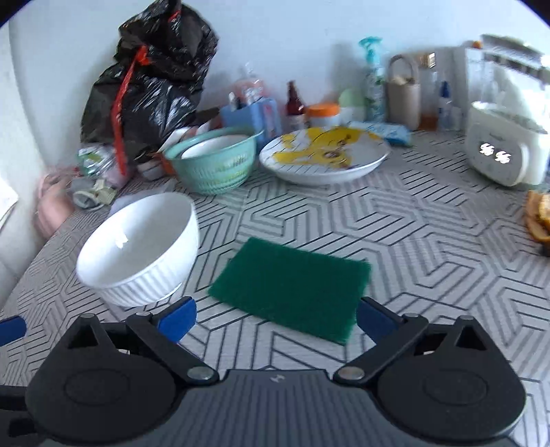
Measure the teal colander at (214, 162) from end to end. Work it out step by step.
Actual span ≈ 12.1 cm
Edges: (177, 176), (256, 148)
Span in pixels = sqrt((256 - 177)^2 + (176 - 148)^2) = 84 px
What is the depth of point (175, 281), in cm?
20.7
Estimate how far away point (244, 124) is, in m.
0.441
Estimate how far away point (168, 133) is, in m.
0.436
